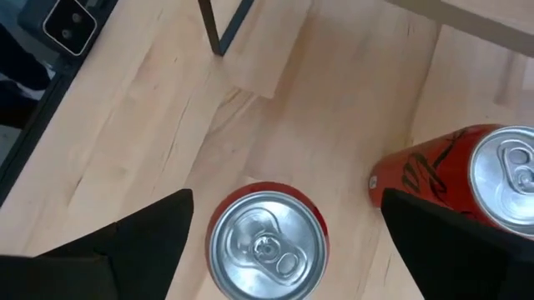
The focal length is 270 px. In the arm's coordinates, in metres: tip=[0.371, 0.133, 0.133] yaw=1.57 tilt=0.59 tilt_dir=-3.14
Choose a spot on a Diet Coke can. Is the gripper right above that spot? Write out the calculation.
Diet Coke can: pixel (465, 171)
Where the gripper would land: (286, 199)
Gap right in the picture: about 0.091 m
Gap up in the picture: about 0.014 m
Picture right, in the arm's axes = (cos(yaw), sin(yaw)) = (cos(1.57), sin(1.57)) = (0.001, 1.000)
Picture up, in the arm's axes = (-sin(yaw), cos(yaw)) = (-1.000, 0.001)
Move = gap right * picture right + gap up * picture up = 0.091 * (0.001, 1.000) + 0.014 * (-1.000, 0.001) = (-0.014, 0.091) m
Target = tip + move = (0.371, 0.133) + (-0.014, 0.091) = (0.357, 0.224) m
Length of the move = sqrt((-0.014)^2 + 0.091^2) = 0.092 m
Lined up (within 0.02 m)? 0.092 >= 0.02, so no
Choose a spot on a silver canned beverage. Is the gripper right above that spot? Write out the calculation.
Silver canned beverage: pixel (268, 246)
Where the gripper would land: (286, 199)
Gap right in the picture: about -0.008 m
Gap up in the picture: about -0.021 m
Picture right, in the arm's axes = (cos(yaw), sin(yaw)) = (cos(1.57), sin(1.57)) = (0.001, 1.000)
Picture up, in the arm's axes = (-sin(yaw), cos(yaw)) = (-1.000, 0.001)
Move = gap right * picture right + gap up * picture up = -0.008 * (0.001, 1.000) + (-0.021) * (-1.000, 0.001) = (0.021, -0.008) m
Target = tip + move = (0.371, 0.133) + (0.021, -0.008) = (0.392, 0.125) m
Length of the move = sqrt(0.021^2 + (-0.008)^2) = 0.022 m
Lined up (within 0.02 m)? 0.022 >= 0.02, so no
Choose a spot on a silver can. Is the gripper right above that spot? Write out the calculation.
Silver can: pixel (501, 166)
Where the gripper would land: (286, 199)
Gap right in the picture: about 0.108 m
Gap up in the picture: about 0.016 m
Picture right, in the arm's axes = (cos(yaw), sin(yaw)) = (cos(1.57), sin(1.57)) = (0.001, 1.000)
Picture up, in the arm's axes = (-sin(yaw), cos(yaw)) = (-1.000, 0.001)
Move = gap right * picture right + gap up * picture up = 0.108 * (0.001, 1.000) + 0.016 * (-1.000, 0.001) = (-0.016, 0.108) m
Target = tip + move = (0.371, 0.133) + (-0.016, 0.108) = (0.355, 0.241) m
Length of the move = sqrt((-0.016)^2 + 0.108^2) = 0.109 m
Lined up (within 0.02 m)? 0.109 >= 0.02, so no
